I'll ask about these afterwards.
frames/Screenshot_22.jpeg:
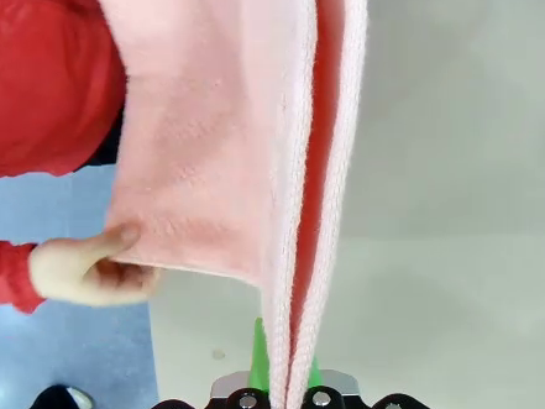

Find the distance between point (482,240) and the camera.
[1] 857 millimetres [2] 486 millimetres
[2] 486 millimetres
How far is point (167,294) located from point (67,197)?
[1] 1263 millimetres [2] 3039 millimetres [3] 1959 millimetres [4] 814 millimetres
[1] 1263 millimetres
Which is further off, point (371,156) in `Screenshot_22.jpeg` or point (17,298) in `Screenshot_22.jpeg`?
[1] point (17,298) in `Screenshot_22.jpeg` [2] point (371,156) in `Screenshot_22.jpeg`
[2] point (371,156) in `Screenshot_22.jpeg`
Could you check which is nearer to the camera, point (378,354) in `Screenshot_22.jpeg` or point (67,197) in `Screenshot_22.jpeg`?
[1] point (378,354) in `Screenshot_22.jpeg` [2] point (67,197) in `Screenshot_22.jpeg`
[1] point (378,354) in `Screenshot_22.jpeg`
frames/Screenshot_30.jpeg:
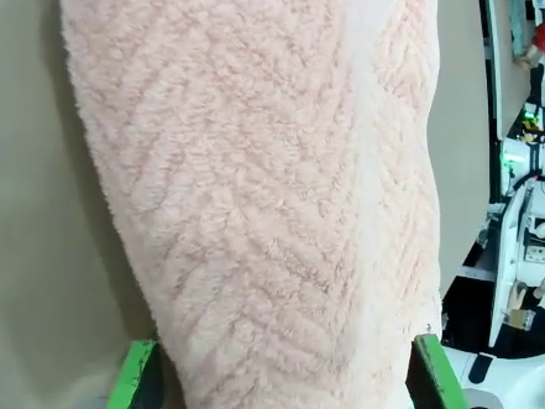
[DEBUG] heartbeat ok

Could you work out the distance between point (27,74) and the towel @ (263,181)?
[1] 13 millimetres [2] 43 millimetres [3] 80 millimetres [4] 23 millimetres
[3] 80 millimetres
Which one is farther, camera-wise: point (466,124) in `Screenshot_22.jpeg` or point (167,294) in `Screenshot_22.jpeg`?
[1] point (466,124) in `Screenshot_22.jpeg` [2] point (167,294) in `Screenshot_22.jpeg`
[2] point (167,294) in `Screenshot_22.jpeg`
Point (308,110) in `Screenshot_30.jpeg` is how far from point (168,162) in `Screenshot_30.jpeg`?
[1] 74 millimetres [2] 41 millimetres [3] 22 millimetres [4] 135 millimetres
[2] 41 millimetres
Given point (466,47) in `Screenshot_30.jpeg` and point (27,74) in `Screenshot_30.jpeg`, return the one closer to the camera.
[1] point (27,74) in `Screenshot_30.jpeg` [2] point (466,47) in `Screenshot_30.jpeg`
[1] point (27,74) in `Screenshot_30.jpeg`
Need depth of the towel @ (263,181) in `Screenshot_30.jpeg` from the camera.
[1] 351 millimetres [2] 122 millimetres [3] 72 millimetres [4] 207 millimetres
[2] 122 millimetres
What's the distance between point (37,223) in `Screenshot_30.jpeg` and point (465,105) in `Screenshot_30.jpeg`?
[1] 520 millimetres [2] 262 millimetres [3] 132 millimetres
[1] 520 millimetres
